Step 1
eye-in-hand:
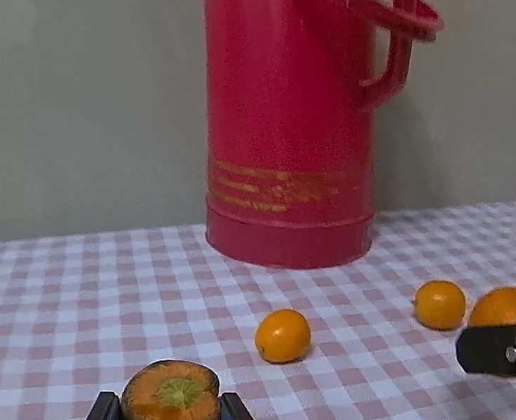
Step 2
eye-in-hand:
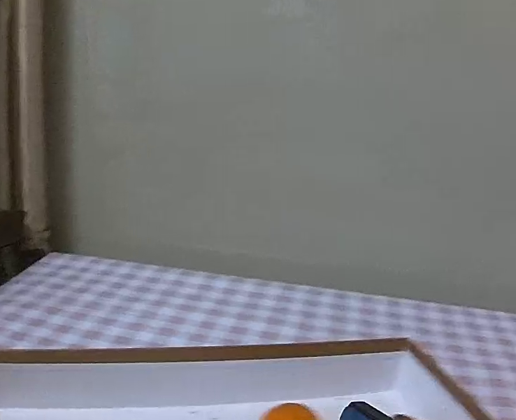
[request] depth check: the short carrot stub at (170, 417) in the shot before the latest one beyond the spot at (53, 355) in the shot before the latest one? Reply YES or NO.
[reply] NO
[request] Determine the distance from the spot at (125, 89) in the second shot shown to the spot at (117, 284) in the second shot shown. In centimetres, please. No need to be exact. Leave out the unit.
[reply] 25
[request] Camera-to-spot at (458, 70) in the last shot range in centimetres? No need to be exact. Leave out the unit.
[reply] 56
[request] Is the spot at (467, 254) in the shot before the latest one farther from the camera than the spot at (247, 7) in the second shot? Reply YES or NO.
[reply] NO
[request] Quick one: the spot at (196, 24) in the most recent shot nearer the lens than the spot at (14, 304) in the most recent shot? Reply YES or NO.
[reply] NO
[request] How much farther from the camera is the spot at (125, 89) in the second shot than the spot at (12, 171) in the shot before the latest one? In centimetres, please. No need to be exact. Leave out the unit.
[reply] 16
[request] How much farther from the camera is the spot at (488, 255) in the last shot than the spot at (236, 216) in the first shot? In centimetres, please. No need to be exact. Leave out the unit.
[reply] 16
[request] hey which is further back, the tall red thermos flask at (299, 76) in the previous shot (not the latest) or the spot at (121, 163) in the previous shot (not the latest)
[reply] spot at (121, 163) in the previous shot (not the latest)
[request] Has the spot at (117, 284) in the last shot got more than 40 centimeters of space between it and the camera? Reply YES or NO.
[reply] YES
